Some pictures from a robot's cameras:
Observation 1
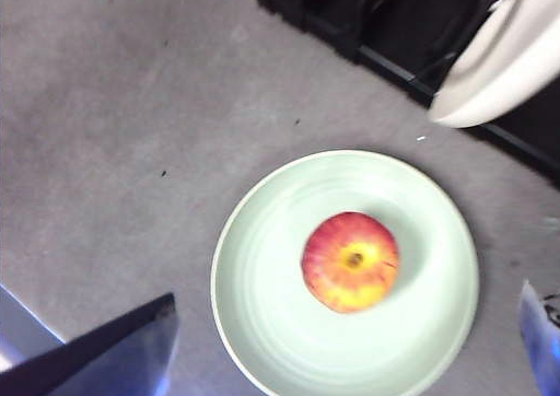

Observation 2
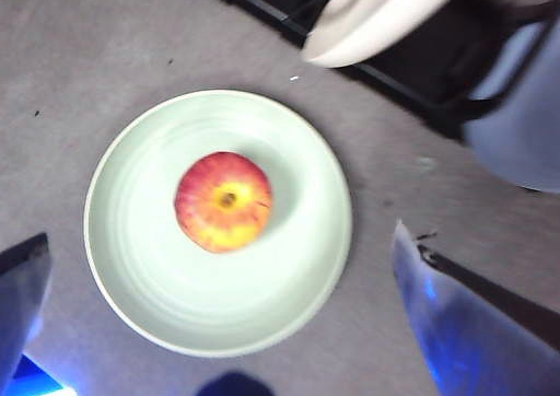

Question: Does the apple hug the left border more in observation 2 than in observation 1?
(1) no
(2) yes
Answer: (2)

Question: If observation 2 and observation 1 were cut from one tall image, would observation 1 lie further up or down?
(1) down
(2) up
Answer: (2)

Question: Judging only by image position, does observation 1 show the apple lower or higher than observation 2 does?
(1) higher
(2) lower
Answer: (2)

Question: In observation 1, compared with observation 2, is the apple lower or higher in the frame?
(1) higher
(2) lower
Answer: (2)

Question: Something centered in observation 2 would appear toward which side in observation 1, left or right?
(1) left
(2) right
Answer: (2)

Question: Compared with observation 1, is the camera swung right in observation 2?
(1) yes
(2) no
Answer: (1)

